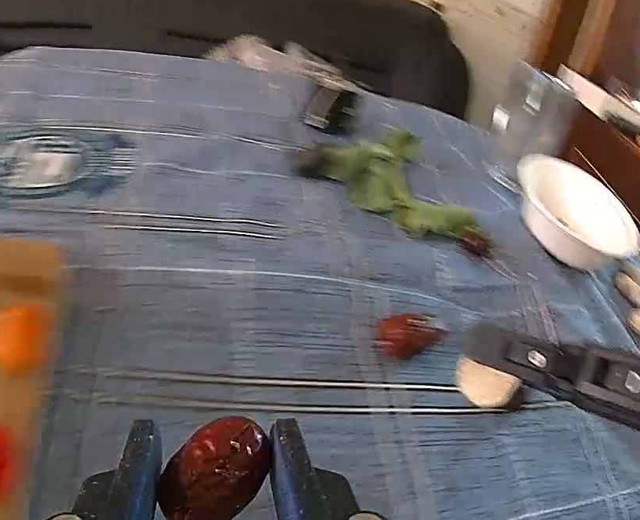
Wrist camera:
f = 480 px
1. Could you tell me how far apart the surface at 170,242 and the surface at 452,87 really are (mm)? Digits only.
1249
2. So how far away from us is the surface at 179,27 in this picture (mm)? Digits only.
1146
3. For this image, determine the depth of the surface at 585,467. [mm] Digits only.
257
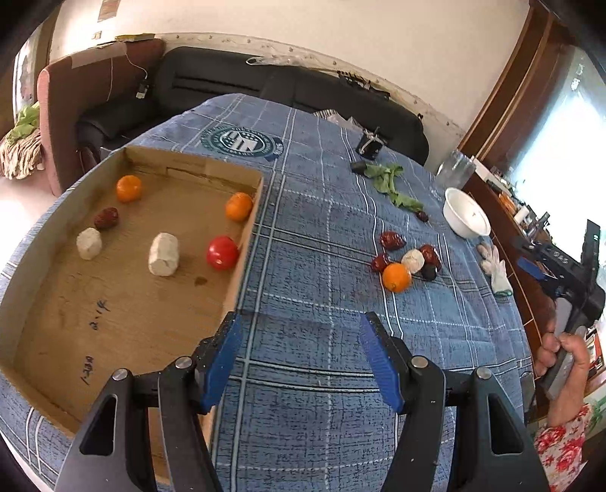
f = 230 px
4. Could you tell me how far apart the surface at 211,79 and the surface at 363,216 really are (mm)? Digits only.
1362
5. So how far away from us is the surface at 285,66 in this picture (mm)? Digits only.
1012
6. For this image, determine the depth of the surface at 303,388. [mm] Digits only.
165
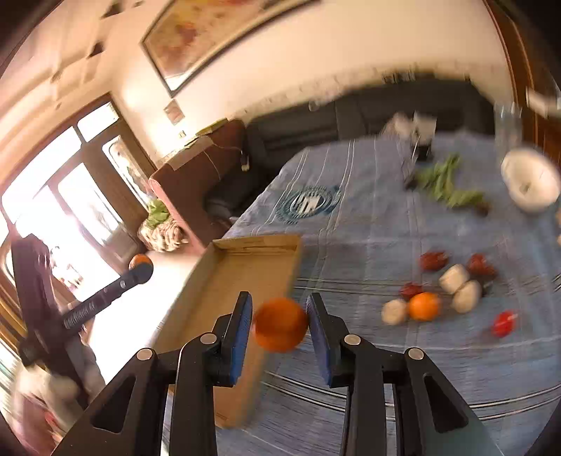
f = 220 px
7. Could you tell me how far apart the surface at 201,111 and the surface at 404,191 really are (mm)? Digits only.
2278
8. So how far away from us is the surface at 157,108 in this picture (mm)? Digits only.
2089
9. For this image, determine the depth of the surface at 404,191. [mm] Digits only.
365
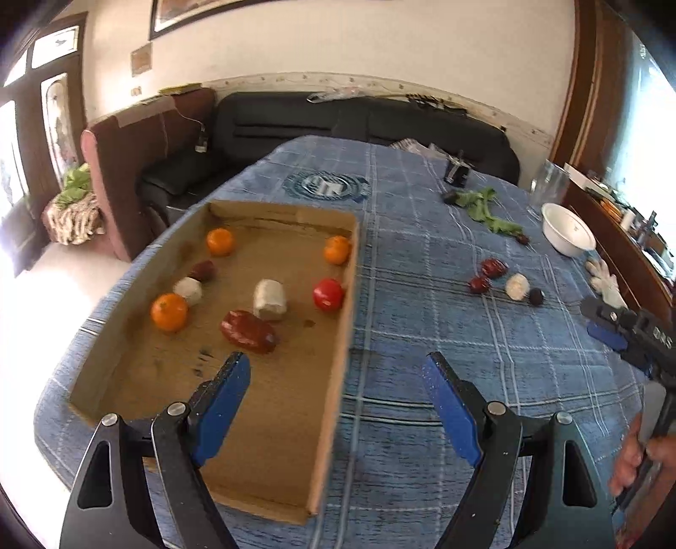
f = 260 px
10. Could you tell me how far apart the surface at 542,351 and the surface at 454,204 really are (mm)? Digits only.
324
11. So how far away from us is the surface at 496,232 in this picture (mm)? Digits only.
389
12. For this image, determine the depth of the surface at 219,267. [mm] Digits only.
267
